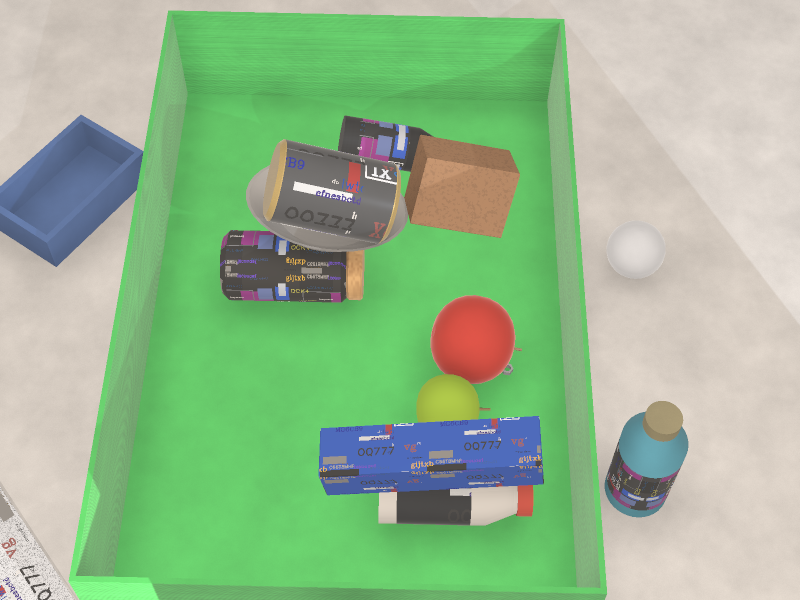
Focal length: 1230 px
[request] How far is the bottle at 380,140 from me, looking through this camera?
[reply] Depth: 1191 millimeters.
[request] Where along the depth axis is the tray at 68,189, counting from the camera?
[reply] That's 1265 millimeters.
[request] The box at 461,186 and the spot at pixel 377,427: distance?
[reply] Somewhere around 245 millimeters.
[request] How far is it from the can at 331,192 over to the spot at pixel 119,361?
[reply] They're about 231 millimeters apart.
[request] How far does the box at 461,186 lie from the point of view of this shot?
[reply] Depth: 1124 millimeters.
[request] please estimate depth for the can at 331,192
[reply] 1066 millimeters from the camera.
